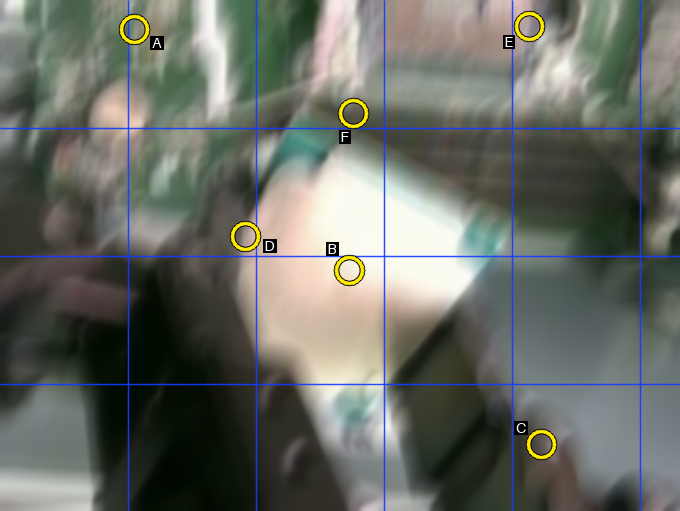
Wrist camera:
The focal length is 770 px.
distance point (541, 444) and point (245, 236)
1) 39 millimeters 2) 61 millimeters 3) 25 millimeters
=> 2)
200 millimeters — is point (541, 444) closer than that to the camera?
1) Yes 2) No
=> 1)
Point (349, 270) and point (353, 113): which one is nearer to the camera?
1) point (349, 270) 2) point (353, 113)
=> 1)
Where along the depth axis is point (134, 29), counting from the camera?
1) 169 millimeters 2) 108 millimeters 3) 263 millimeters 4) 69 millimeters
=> 3)
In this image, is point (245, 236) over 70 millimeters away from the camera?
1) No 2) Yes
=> 2)
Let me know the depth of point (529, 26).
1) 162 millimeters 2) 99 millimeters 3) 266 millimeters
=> 3)
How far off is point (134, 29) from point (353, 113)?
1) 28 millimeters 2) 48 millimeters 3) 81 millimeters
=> 3)
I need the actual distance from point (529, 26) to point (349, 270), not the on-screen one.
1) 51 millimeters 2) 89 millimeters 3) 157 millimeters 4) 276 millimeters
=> 3)
